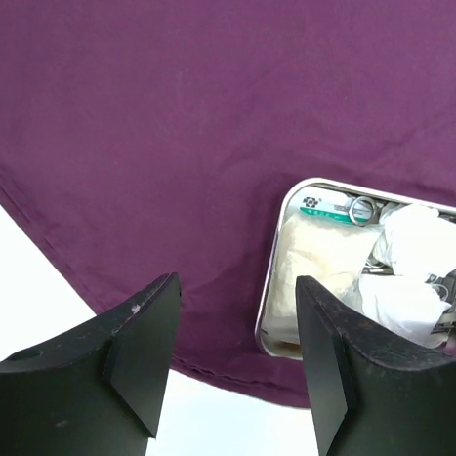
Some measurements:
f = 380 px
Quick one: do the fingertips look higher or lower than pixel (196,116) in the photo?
The fingertips are lower in the photo.
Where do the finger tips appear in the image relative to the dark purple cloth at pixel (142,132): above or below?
In the image, the finger tips are below the dark purple cloth at pixel (142,132).
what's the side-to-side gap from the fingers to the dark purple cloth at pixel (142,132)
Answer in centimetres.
Something like 8.3 centimetres left.
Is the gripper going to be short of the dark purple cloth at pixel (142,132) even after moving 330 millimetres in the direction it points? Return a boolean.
false
